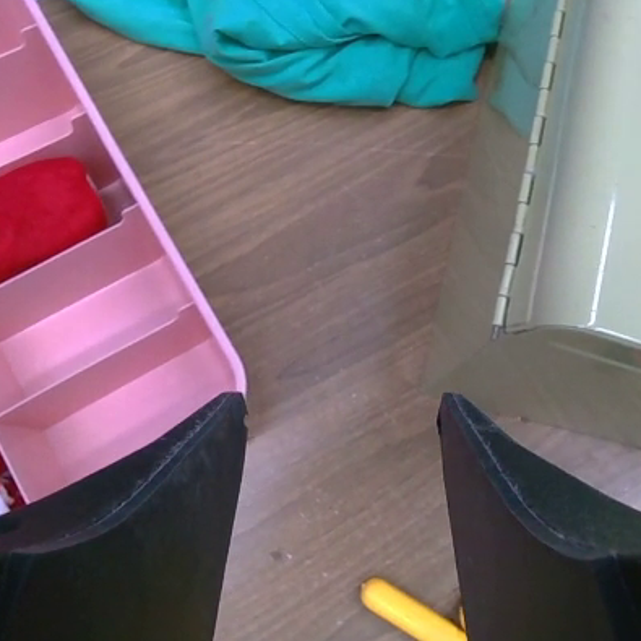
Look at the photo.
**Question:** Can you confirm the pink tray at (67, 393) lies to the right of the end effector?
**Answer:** nope

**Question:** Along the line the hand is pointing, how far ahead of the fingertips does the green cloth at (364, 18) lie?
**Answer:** around 12.4 inches

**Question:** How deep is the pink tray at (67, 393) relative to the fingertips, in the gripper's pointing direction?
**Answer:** around 4.1 inches

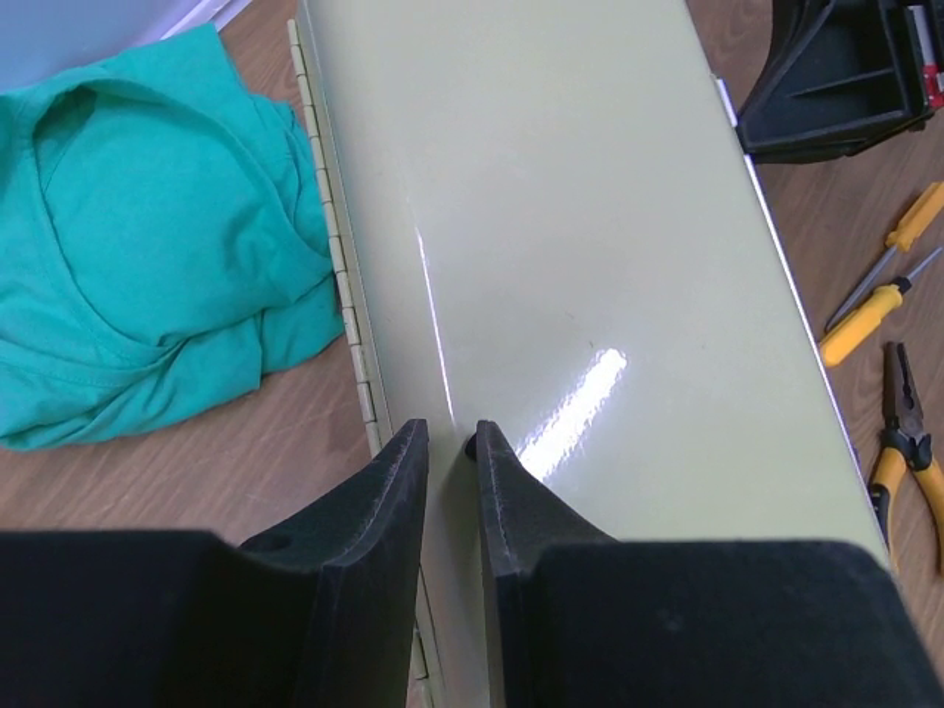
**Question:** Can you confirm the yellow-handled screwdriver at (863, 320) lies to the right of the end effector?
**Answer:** yep

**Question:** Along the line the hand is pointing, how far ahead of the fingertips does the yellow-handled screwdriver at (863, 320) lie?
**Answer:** around 7.7 inches

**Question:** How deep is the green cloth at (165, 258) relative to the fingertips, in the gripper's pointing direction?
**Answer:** around 6.2 inches

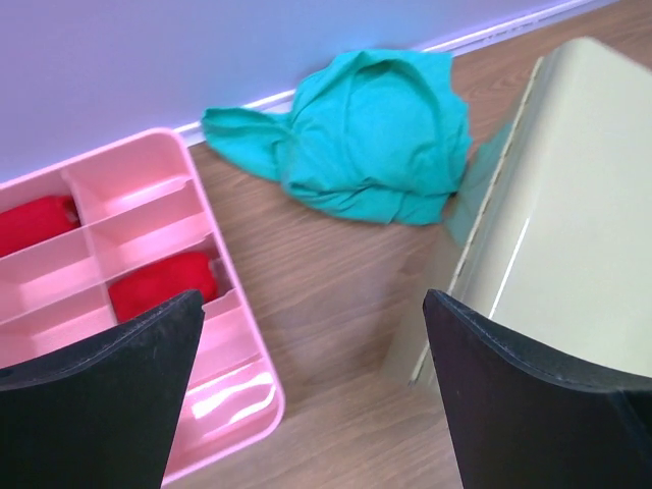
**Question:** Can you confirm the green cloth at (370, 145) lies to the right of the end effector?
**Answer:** yep

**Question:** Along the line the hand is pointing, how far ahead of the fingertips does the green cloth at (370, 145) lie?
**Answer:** around 11.0 inches

